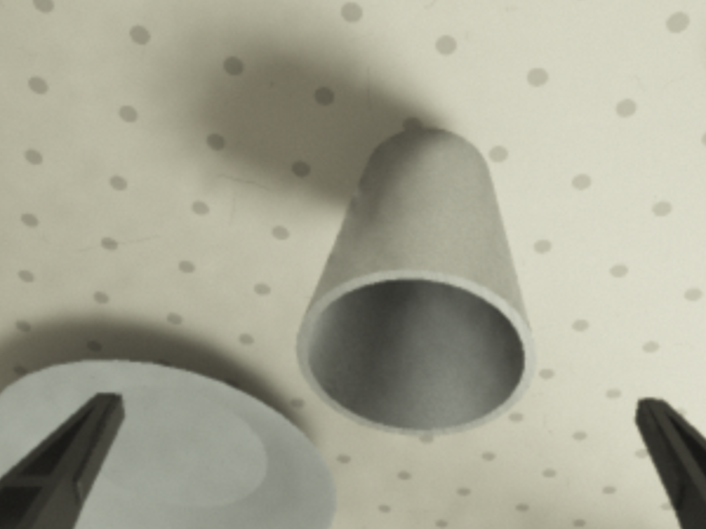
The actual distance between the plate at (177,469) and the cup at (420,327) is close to 20.2 cm.
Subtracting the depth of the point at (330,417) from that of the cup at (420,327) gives -11.3 cm.
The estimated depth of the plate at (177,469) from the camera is 40.8 cm.
